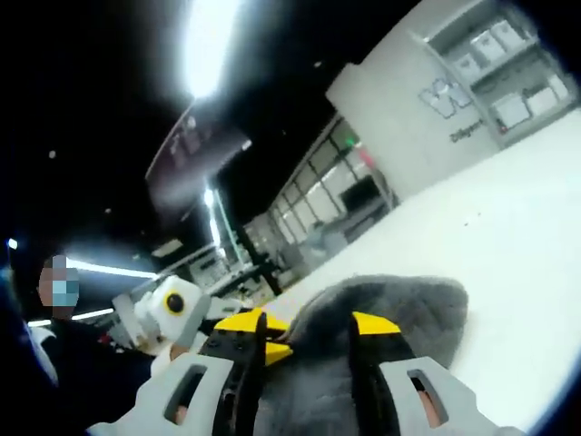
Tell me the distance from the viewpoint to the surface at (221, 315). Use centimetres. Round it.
18 centimetres or so.

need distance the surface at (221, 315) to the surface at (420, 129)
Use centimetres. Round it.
roughly 268 centimetres

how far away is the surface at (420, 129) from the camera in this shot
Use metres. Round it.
Estimated at 1.88 metres.

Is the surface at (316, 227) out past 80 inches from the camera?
yep

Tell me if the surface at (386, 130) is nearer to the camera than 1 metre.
nope

